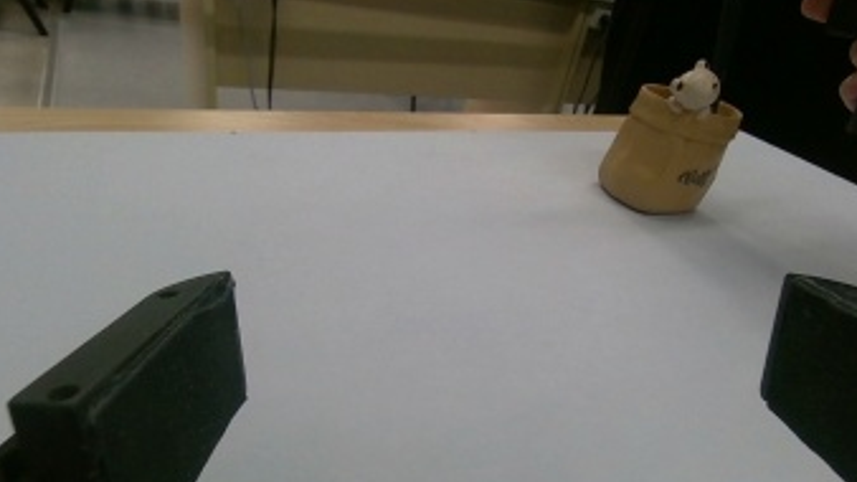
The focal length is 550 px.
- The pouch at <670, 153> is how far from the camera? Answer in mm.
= 383
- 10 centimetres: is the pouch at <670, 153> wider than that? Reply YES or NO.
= NO
